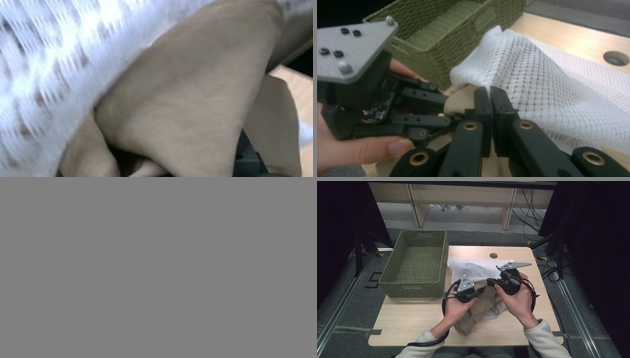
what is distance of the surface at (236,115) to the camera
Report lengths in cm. 7.4
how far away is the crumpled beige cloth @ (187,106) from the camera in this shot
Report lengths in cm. 7.8
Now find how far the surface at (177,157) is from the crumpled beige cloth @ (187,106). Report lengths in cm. 1.3
